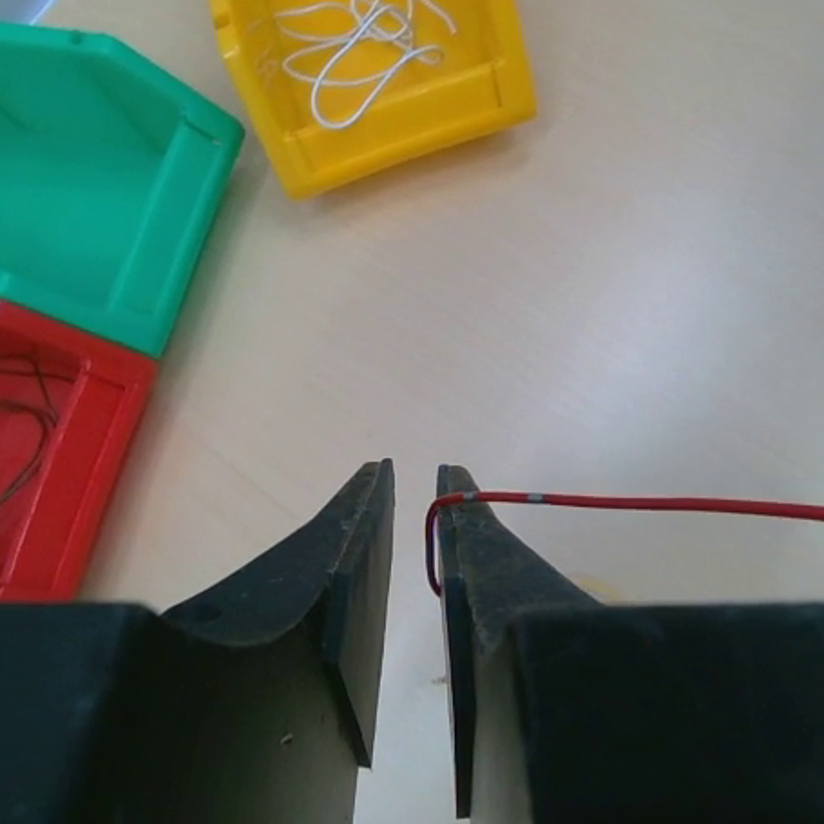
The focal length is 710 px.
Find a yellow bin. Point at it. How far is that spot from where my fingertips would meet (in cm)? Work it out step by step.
Where the fingertips would meet: pixel (412, 477), depth ≈ 14.9 cm
Yellow bin: pixel (477, 91), depth ≈ 30.1 cm
Forward = object depth - fingertip depth = 30.1 - 14.9 = 15.2 cm
Right of the fingertips ≈ 2.2 cm
Down from the fingertips ≈ -14.8 cm
Total distance = √(forward² + right² + down²) = √(15.2² + 2.2² + (-14.8)²) = 21.3 cm
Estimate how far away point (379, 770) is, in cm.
28.0
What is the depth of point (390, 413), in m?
0.315
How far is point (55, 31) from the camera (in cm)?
29.7
